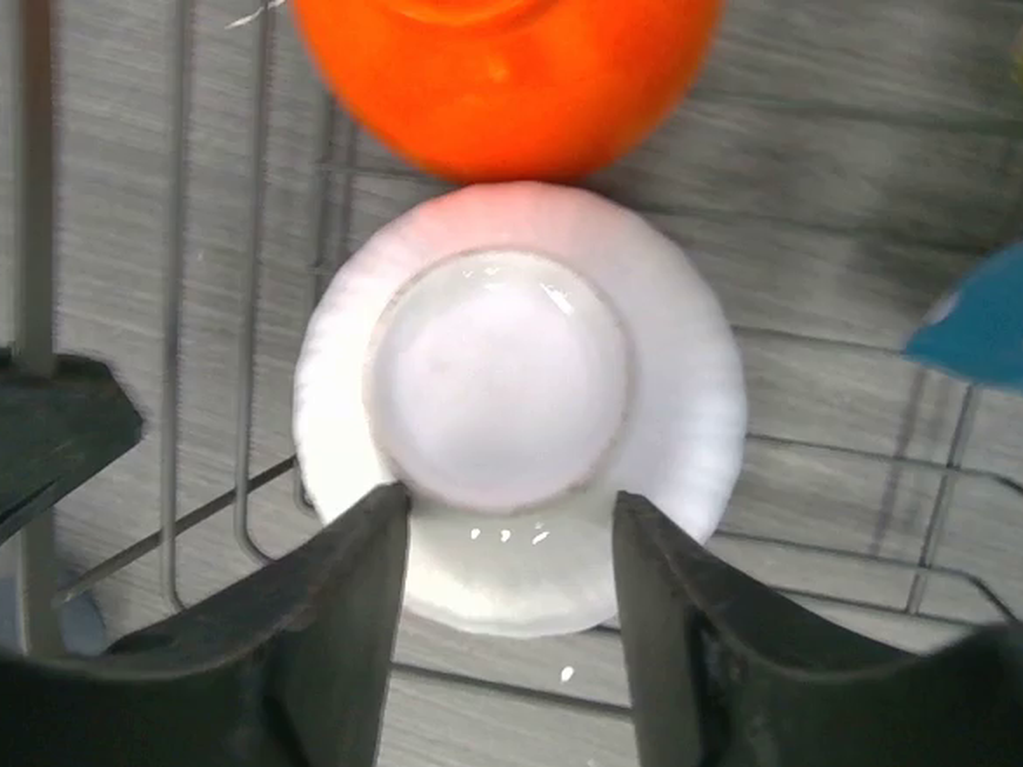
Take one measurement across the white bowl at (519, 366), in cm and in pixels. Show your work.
Physical span ≈ 7.3 cm
Edges: (412, 511), (680, 250)
Span in pixels = √((680 - 412)² + (511 - 250)²) = 374 px
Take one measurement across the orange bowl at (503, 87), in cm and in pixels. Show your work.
Physical span ≈ 8.3 cm
Edges: (334, 91), (684, 91)
Span in pixels = 684 - 334 = 350 px
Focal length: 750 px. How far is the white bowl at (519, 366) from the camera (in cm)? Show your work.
Depth = focal length · physical span / span in pixels = 750 · 7.3 / 374 = 14.6 cm
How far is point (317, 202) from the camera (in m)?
0.241
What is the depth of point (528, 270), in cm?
13.6
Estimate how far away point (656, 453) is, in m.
0.142
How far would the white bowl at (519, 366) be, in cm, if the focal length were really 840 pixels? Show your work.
Depth = focal length · physical span / span in pixels = 840 · 7.3 / 374 = 16.4 cm
